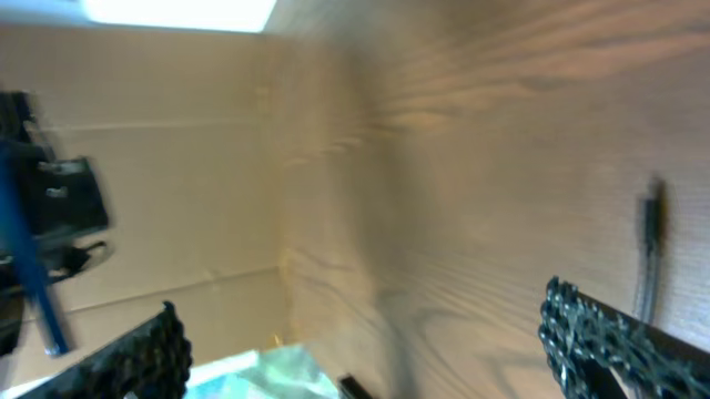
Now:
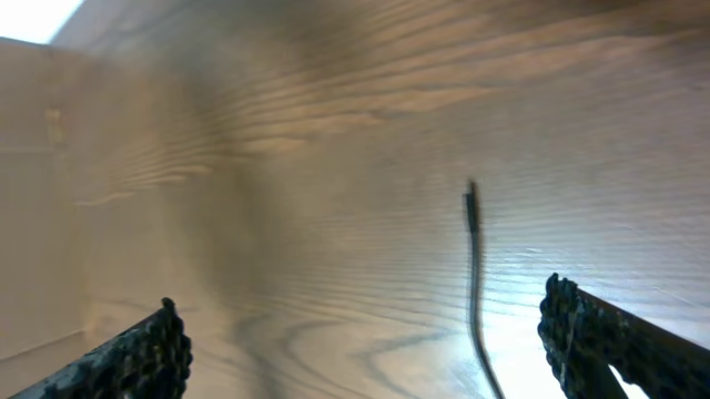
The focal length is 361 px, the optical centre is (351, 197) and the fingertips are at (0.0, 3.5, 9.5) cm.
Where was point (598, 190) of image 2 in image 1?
out of view
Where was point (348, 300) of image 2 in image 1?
[480, 298]
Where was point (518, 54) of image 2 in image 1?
out of view
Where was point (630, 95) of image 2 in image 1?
out of view
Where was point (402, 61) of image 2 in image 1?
[568, 10]
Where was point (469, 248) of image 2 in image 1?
[641, 273]
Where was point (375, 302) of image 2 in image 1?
[507, 306]
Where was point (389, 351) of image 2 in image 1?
[522, 368]
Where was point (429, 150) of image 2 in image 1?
[598, 132]
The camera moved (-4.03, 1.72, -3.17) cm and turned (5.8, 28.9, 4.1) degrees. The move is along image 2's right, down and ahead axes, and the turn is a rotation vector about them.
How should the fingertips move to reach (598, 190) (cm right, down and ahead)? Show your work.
Same point in image 1: out of view, so can't triangulate
Depth by eye ~ 22.3 cm
Right of the camera ~ 15.4 cm
Down from the camera ~ -0.5 cm
From the fingertips = (right, down, depth) - fingertips = (15.4, -0.5, 22.3) - (0.0, 3.5, 9.5) = (15.4, -4.0, 12.8) cm
Between the fingers? no
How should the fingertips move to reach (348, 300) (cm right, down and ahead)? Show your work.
Same point in image 1: (480, 298)
Lens distortion: small
Corrected for the turn = (480, 298) rotated by (-5.8, -28.9, -4.1) degrees = (301, 330)
Disparity in x = 301 - 348 = -47 px
Pixels from centre = 301 - 351 = -50 px
Depth = (focal length * move right - pixels from centre * move ahead) / disparity = (361 * (-4.03) - (-50) * (-3.17)) / (-47) = (-1454.83 - 158.5) / (-47) = -1613.33 / (-47) = 34.3 cm
Right of the camera = (x - centre x) * depth / focal length = (348 - 351) * 34.3 / 361 = -0.3 cm
Down from the camera = (y - centre y) * depth / focal length = (300 - 197) * 34.3 / 361 = 9.8 cm
From the fingertips = (right, down, depth) - fingertips = (-0.3, 9.8, 34.3) - (0.0, 3.5, 9.5) = (-0.3, 6.3, 24.8) cm
Between the fingers? no
